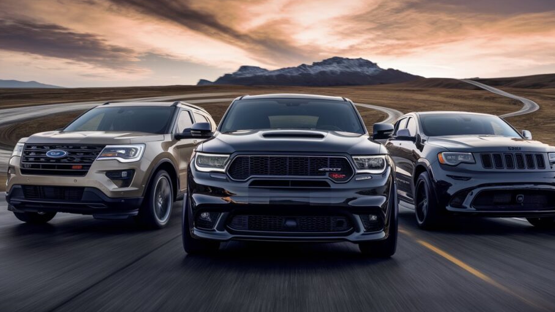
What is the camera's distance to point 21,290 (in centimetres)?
492

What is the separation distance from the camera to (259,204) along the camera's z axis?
18.3 feet

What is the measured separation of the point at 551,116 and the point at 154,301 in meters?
63.8

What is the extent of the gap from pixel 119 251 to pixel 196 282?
1.90m

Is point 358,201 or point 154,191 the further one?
point 154,191

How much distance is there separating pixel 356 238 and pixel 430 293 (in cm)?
104

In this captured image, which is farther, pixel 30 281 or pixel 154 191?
pixel 154 191

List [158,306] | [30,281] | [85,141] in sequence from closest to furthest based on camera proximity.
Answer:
[158,306]
[30,281]
[85,141]

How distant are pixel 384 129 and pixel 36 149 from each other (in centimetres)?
470

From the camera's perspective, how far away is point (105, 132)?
29.2ft

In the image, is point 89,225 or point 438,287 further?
point 89,225

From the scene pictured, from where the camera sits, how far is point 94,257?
6392 mm

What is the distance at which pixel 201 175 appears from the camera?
5917 mm

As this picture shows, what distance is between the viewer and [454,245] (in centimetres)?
727

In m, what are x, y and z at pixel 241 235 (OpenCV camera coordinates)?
(-0.35, 0.78, 5.65)

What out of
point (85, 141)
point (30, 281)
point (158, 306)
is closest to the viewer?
point (158, 306)

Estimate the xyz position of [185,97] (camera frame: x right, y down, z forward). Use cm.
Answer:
(-1225, -778, 7792)

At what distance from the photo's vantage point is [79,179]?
773 centimetres

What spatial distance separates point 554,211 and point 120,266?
5904 millimetres

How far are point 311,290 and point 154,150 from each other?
447cm

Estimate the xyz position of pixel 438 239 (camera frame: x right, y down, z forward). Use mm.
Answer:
(2156, 1121, 7704)

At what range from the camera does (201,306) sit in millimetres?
4423

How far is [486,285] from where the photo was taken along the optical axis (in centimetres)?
517
